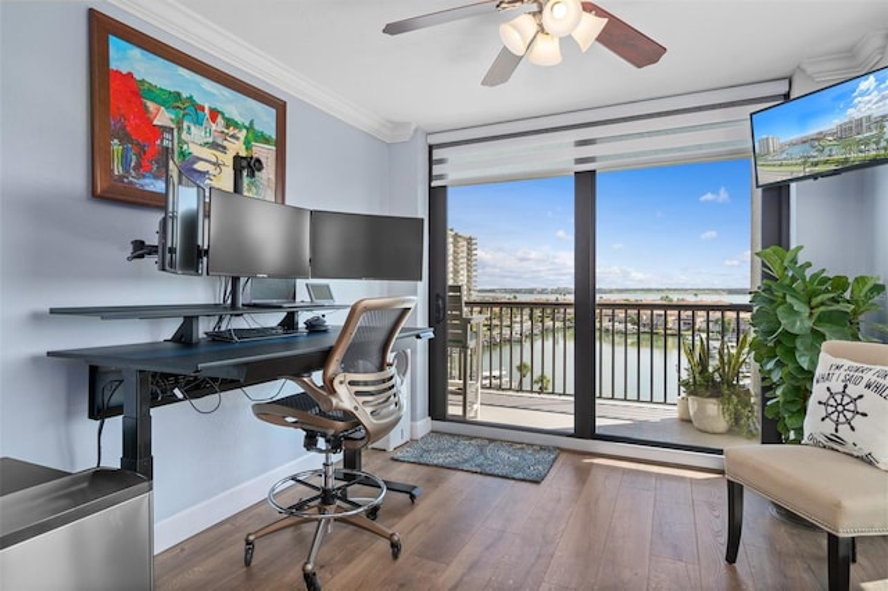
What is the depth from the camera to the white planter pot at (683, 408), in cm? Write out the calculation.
Edge pixels: (680, 394), (684, 422)
Physical span parallel to the image plane ≈ 20.5 cm
Span in pixels = √((684 - 680)² + (422 - 394)²) = 28 px
Focal length ≈ 480 px
Depth = focal length · physical span / span in pixels = 480 · 20.5 / 28 = 351.4 cm
